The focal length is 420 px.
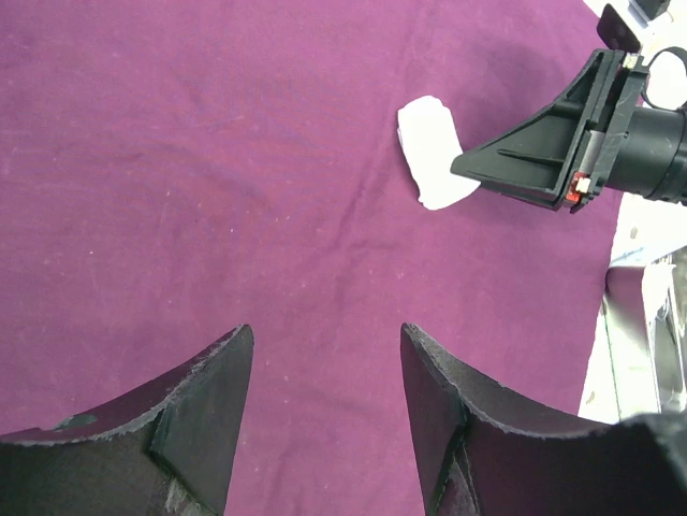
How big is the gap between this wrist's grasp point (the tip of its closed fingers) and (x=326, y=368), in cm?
14.5

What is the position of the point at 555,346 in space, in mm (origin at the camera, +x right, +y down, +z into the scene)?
(197, 82, 400)

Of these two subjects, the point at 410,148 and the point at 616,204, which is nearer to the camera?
the point at 410,148

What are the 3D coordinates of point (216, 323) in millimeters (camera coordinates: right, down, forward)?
(-80, 37, 250)

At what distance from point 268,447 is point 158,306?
0.11 metres

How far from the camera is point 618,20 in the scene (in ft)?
0.97

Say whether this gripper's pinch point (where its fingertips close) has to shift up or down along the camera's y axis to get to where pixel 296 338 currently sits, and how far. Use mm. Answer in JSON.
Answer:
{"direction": "down", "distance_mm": 26}

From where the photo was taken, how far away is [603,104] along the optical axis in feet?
0.88

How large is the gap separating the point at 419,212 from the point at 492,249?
0.274 ft

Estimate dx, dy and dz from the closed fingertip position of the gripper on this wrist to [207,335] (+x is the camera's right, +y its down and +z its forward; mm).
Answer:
(-77, 20, 99)

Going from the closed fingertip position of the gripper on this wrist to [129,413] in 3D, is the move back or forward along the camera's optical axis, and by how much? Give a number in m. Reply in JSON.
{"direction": "back", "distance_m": 0.073}

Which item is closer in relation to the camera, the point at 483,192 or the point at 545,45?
the point at 483,192

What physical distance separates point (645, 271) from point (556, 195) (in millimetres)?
202

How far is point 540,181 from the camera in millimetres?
294

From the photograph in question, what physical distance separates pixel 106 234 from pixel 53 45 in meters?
0.10

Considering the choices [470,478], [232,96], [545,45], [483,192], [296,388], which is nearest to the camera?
[470,478]

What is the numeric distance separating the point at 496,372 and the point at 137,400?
333mm

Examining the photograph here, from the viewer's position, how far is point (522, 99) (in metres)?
0.38

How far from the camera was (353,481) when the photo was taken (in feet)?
0.97

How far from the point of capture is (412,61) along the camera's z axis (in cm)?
31.8

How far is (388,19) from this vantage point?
0.31 metres

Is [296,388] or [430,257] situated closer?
[296,388]

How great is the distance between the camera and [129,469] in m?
0.06

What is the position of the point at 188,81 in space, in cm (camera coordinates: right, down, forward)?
(-9.4, -10.5, 24.2)

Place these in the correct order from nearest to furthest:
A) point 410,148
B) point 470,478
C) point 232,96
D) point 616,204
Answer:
point 470,478
point 232,96
point 410,148
point 616,204

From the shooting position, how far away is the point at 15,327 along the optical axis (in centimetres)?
20.4

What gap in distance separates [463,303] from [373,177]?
0.13m
